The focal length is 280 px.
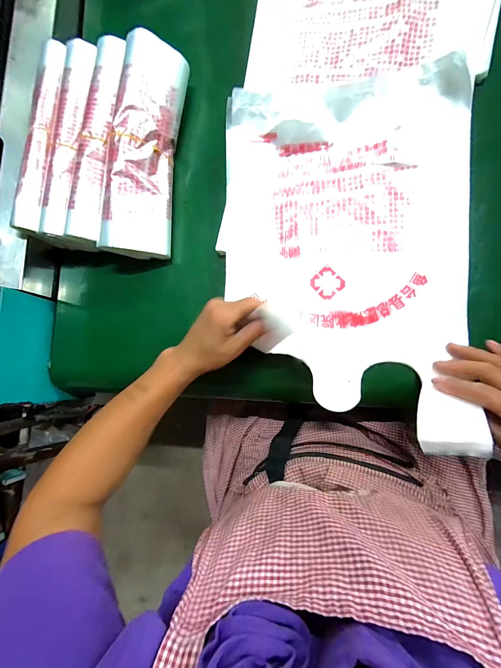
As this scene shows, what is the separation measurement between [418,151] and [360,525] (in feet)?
1.35

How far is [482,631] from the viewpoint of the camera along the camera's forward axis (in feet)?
0.54

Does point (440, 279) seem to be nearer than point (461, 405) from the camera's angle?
No

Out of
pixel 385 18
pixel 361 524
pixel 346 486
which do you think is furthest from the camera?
pixel 385 18

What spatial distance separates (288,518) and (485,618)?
0.13m

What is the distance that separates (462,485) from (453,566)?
0.24 meters

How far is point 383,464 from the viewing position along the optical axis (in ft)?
1.20

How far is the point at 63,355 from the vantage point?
0.48m

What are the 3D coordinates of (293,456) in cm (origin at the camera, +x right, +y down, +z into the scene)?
(6.0, 16.9, 38.5)

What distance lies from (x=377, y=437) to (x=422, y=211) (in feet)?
1.09

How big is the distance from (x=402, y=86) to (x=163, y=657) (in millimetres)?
573

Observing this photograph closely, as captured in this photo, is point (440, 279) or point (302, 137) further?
point (302, 137)

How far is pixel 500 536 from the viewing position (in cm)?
85.9

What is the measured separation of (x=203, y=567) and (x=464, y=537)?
209mm

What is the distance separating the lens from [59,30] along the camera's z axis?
18.88 inches

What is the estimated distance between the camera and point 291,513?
0.24m

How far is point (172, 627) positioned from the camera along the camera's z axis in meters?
0.17

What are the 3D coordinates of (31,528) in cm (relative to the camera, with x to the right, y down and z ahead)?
(-19.4, 17.2, 24.8)

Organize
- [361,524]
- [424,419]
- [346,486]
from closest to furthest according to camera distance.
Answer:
[361,524], [424,419], [346,486]

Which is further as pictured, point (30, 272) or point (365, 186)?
point (30, 272)

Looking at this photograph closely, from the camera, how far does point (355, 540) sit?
0.685 ft

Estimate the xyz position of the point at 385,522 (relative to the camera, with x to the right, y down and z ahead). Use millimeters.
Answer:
(112, 156, 232)

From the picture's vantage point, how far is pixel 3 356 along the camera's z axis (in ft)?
1.30
